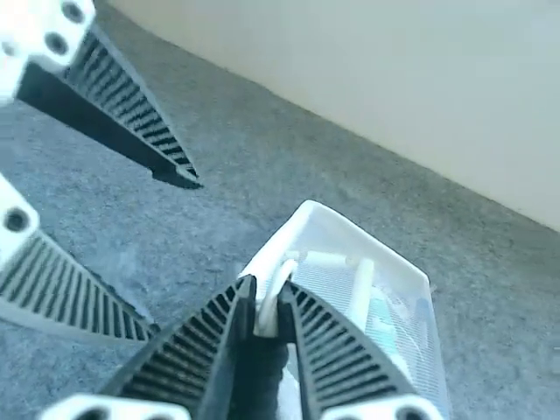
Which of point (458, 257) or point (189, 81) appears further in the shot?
point (189, 81)

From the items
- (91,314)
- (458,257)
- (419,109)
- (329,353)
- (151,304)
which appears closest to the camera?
(329,353)

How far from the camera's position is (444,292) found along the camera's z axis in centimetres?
36.2

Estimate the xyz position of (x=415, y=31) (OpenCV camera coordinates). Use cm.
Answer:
(14.2, -20.4, 45.1)

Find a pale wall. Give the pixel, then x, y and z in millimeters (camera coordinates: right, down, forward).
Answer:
(394, 79), at (129, -163, 493)

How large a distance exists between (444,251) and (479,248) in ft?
0.158

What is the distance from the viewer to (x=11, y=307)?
11.1 centimetres

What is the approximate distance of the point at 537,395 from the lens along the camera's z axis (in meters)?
0.302

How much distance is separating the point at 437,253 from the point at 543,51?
0.750 feet

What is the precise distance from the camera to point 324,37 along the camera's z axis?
0.512 m

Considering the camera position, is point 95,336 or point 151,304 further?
point 151,304

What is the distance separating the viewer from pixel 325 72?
53.6 centimetres

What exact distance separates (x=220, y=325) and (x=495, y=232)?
1.422 feet

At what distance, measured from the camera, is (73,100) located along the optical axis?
13.3 centimetres

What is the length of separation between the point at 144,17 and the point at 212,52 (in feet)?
0.483

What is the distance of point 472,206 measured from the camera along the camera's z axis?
1.591 ft

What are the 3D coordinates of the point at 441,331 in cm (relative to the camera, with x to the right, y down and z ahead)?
(12.5, 10.0, 32.8)

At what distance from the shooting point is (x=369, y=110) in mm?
530
